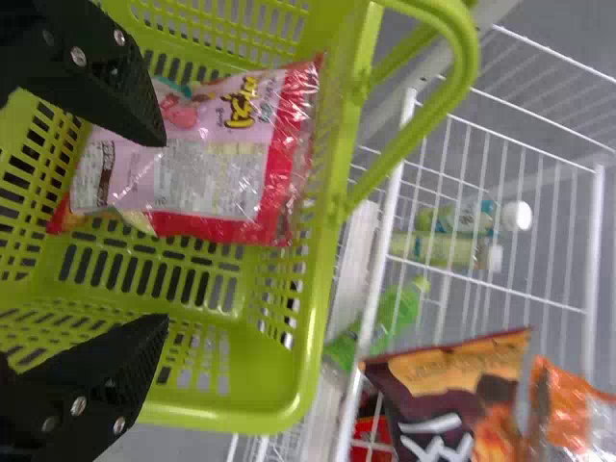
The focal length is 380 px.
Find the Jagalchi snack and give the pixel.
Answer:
(216,174)

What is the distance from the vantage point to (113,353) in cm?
13.0

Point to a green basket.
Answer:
(290, 389)

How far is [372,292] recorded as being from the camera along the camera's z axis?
35.4 cm

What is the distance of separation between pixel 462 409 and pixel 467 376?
0.085 ft

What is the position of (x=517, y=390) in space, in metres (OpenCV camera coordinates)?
(0.159, 0.125, 0.291)

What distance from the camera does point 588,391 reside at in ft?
0.892

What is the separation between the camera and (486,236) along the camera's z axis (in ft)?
1.777

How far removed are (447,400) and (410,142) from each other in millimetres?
189

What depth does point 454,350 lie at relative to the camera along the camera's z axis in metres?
0.298

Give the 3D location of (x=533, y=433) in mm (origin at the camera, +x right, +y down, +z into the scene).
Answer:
(162, 150, 274)

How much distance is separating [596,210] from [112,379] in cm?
50.6

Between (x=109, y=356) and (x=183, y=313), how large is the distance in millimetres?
271

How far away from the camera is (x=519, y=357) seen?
0.982ft

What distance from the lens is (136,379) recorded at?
0.435 feet

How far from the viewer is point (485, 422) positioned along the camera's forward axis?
0.866 ft
